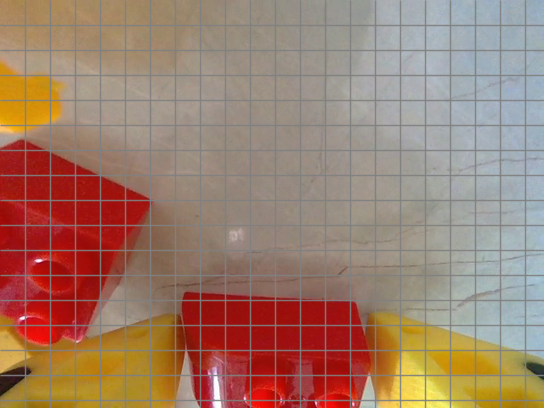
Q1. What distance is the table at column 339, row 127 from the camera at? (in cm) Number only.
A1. 6.9

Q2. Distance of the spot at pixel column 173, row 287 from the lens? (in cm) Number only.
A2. 9.1

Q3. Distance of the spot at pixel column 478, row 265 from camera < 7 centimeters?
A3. No.

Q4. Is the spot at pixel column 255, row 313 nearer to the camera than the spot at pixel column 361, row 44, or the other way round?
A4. spot at pixel column 361, row 44

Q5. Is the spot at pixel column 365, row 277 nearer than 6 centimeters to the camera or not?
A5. No.

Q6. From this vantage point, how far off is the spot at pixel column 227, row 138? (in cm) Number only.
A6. 7.1

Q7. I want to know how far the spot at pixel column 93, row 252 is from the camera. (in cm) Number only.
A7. 6.2

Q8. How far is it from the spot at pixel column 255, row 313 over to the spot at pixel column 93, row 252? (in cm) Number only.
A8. 4.2

